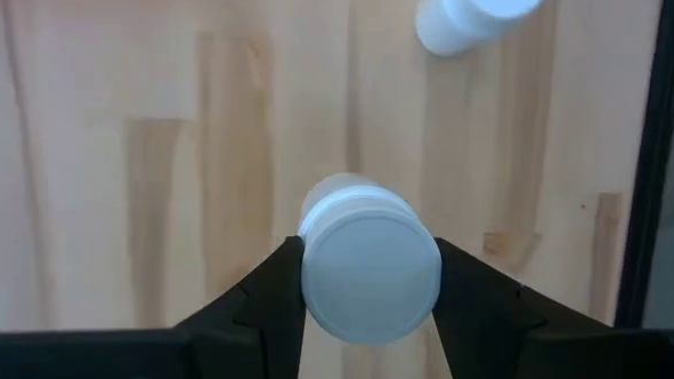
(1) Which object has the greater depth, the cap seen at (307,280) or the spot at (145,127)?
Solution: The spot at (145,127) is further.
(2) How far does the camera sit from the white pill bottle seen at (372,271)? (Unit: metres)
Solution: 0.091m from the camera.
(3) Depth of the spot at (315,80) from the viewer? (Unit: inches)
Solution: Close to 8.5in.
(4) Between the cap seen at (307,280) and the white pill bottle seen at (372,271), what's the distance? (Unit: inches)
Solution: Looks like 0.6in.
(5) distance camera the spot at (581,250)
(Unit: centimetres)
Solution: Approximately 24.7cm.
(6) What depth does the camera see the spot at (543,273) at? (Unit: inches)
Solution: The spot at (543,273) sits about 9.8in away.
